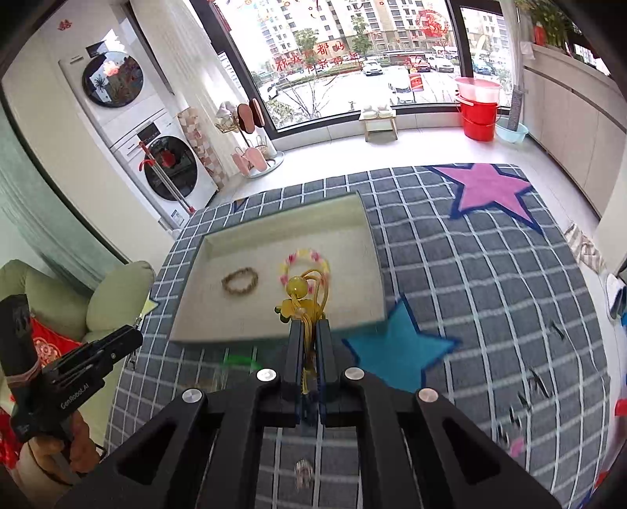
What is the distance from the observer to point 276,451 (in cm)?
19.3

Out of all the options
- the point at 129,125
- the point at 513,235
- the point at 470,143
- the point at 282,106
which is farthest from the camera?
the point at 282,106

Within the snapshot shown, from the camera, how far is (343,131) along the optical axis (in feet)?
5.675

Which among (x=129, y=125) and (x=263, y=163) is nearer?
(x=129, y=125)

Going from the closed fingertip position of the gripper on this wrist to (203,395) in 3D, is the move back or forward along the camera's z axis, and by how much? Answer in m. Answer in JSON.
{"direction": "back", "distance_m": 0.068}

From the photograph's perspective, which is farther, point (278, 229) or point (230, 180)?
point (230, 180)

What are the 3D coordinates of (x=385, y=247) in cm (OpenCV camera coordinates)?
(10.3, -2.6, 30.5)

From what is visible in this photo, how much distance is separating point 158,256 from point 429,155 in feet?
5.559

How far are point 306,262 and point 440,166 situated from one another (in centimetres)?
30.7

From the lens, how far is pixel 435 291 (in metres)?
0.244

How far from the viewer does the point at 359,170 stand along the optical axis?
1.411 m

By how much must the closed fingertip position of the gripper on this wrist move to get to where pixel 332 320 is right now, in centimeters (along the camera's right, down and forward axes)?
(2.8, 2.3, 13.5)

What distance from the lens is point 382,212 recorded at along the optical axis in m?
0.344

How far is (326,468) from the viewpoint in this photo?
169 millimetres

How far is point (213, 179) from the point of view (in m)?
1.818

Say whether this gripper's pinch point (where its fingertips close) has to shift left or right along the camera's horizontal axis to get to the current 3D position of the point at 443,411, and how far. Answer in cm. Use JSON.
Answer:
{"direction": "right", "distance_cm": 3.8}

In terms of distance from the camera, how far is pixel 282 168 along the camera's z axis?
1745 mm

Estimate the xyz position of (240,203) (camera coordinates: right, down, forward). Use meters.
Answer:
(-0.143, -0.138, 0.497)

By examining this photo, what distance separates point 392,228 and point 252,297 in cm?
21.6

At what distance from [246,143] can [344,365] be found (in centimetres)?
196.6

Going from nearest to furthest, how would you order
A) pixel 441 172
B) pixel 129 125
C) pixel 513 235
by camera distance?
pixel 513 235 → pixel 441 172 → pixel 129 125

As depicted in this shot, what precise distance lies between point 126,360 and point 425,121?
2.165m

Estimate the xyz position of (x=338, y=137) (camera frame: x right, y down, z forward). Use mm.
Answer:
(260, -1078, 1778)

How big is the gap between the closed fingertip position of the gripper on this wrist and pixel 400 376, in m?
0.137

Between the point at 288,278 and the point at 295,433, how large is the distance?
0.194 m

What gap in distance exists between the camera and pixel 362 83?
1431 millimetres
